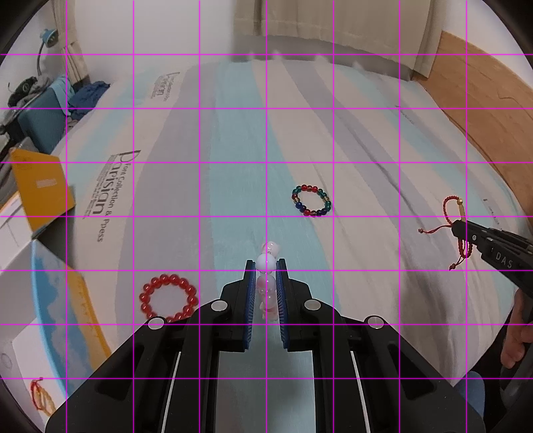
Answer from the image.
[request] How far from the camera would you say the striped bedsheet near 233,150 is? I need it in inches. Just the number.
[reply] 15.7
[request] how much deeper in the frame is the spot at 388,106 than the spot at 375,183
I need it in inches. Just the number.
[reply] 11.7
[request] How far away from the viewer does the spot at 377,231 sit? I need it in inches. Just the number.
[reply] 11.4
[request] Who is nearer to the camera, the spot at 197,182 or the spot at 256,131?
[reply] spot at 197,182
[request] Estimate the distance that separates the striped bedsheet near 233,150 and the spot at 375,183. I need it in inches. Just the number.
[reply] 11.6
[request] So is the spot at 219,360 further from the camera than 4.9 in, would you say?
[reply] Yes
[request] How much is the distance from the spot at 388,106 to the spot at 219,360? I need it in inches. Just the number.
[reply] 38.4
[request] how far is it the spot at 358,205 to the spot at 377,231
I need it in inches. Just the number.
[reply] 2.2
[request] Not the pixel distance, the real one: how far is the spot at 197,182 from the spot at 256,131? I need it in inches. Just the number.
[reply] 7.9
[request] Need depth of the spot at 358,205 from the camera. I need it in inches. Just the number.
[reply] 12.6
